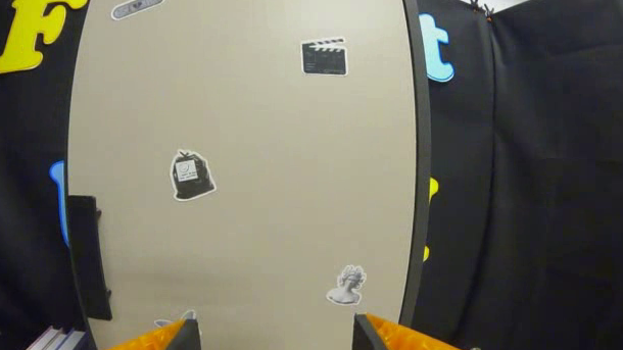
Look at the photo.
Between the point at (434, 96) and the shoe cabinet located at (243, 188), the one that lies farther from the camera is the point at (434, 96).
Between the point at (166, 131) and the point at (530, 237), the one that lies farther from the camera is the point at (530, 237).
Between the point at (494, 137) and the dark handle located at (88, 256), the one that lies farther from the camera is the point at (494, 137).
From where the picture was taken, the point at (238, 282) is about 289 mm away.
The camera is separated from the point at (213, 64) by 276 mm.
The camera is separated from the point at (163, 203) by 273 mm.
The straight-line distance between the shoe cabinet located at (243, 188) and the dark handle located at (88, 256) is 176 mm.
